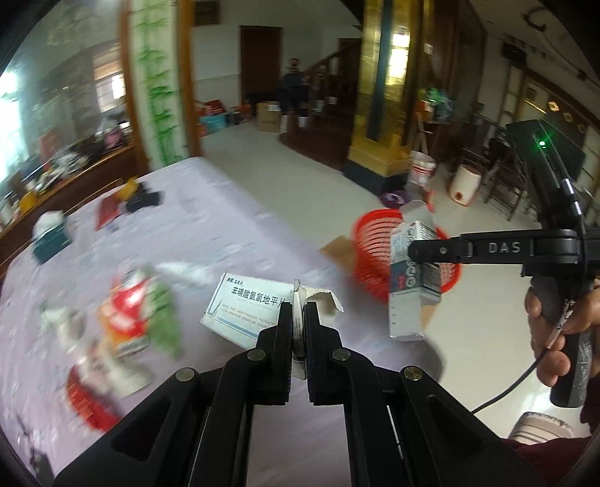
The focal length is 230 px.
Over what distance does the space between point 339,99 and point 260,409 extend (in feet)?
11.503

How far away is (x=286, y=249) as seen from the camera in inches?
15.14

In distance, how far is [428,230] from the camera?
0.195m

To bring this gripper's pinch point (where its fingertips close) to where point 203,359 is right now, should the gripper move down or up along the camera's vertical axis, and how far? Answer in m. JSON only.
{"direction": "down", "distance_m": 0.104}

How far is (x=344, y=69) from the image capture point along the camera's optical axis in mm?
2545

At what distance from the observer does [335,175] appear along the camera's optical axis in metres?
2.234

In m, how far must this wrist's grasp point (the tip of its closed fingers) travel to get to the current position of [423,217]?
0.166

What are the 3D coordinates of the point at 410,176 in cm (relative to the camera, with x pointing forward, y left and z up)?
(203.0, -111.8, 72.4)

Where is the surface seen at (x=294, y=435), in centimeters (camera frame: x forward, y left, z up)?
(18.4, 0.4, -19.6)

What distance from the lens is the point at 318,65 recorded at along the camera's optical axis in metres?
2.236

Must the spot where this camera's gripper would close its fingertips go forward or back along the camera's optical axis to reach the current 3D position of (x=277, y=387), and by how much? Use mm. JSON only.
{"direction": "back", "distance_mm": 65}

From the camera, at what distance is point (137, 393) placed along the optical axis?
197 millimetres

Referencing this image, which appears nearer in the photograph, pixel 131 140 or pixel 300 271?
pixel 300 271

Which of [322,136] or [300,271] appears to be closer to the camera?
[300,271]

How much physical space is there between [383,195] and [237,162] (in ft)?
5.361

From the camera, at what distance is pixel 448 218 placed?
1.804m

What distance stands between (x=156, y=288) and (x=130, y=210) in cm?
35.2

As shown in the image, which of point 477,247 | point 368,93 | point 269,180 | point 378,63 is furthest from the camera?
point 269,180

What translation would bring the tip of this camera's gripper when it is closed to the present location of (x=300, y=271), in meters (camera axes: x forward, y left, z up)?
(0.219, -0.002, 0.001)

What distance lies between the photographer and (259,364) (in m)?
0.071

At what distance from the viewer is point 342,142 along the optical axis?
2.393 meters

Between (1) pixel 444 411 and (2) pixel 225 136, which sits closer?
(1) pixel 444 411

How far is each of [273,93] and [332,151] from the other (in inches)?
110.36

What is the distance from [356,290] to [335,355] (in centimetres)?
25.8

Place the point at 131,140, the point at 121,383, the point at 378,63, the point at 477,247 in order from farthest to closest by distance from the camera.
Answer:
the point at 378,63
the point at 131,140
the point at 121,383
the point at 477,247

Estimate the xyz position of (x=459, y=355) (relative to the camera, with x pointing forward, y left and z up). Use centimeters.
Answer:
(92.3, -87.1, -57.7)

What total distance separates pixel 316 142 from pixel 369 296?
2.661m
